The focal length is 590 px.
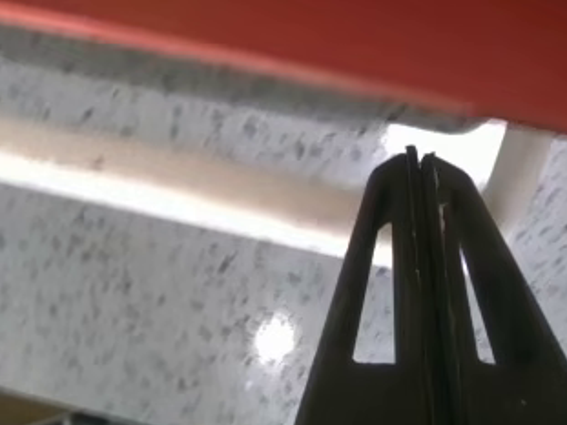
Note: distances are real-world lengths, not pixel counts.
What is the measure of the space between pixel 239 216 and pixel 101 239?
5.6 cm

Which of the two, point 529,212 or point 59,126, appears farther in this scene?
point 59,126

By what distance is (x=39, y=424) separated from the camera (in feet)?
1.164

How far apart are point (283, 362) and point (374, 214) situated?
0.384 ft

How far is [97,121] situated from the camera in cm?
17.4

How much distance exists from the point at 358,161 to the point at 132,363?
12.8 centimetres

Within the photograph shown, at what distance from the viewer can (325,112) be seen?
15.2 centimetres

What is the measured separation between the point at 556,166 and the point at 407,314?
0.084 meters

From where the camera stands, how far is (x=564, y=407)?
0.068m

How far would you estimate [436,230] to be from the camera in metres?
0.096

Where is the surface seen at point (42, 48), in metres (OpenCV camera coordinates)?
(-0.062, -0.043, 0.165)

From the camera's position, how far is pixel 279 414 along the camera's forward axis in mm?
229

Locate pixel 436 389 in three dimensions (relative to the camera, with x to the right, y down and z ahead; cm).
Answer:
(1.9, 2.2, 7.3)

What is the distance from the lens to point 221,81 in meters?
0.156

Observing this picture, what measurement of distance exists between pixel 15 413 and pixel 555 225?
0.322m

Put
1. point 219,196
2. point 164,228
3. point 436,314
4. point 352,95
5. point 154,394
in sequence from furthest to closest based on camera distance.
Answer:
point 154,394 → point 164,228 → point 219,196 → point 352,95 → point 436,314

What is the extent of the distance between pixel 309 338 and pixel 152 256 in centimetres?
5.8

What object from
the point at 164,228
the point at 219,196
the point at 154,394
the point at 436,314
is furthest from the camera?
the point at 154,394

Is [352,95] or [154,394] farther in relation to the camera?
[154,394]

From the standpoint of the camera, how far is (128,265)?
0.204 metres

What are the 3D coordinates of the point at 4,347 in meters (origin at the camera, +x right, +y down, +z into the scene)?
(-0.107, 0.052, 0.248)

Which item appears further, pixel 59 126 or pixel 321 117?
pixel 59 126

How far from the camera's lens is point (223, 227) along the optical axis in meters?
0.181
